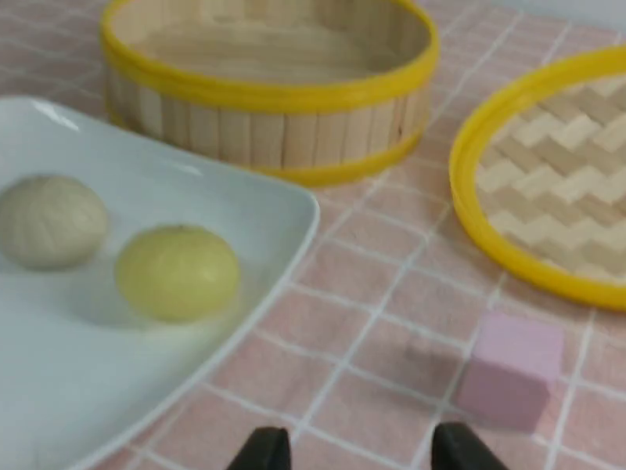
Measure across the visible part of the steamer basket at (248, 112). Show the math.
Real span ≈ 20.4 cm
Edges: (106, 92), (428, 92)
Apparent span = 428 - 106 = 322 px
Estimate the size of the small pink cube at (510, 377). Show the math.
Real span ≈ 4.7 cm
Edges: (495, 425), (529, 319)
Apparent span = sqrt((529 - 495)^2 + (425 - 319)^2) = 111 px
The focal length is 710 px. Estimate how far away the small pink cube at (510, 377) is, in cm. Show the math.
Depth = focal length * real span / apparent span = 710 * 4.7 / 111 = 30.1 cm
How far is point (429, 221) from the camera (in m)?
0.420
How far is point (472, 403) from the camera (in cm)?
30.1
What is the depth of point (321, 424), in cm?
29.4
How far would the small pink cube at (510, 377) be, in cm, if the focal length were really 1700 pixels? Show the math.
Depth = focal length * real span / apparent span = 1700 * 4.7 / 111 = 72.0 cm
